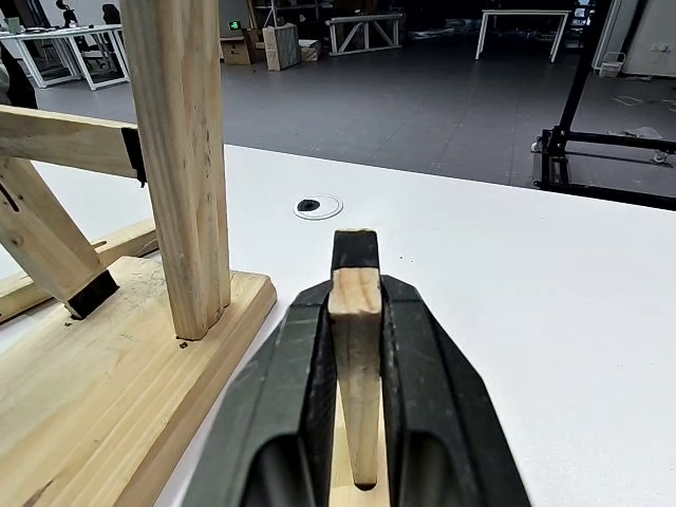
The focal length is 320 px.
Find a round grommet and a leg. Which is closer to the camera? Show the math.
Round grommet: at (315, 206), depth ~ 34.0 cm
Leg: at (176, 90), depth ~ 12.0 cm
Depths: 12.0 < 34.0
Answer: leg
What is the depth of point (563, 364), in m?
0.193
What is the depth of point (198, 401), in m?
0.175
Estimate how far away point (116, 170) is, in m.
0.149
